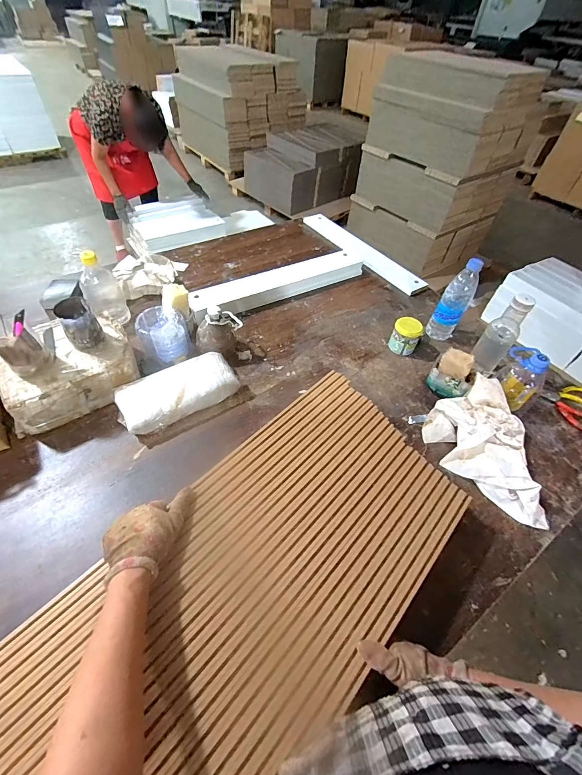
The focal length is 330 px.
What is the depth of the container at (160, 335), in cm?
76.7
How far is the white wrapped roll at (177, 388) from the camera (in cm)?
69.6
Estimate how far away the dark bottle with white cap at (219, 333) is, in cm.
78.2
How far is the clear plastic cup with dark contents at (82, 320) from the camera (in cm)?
65.5
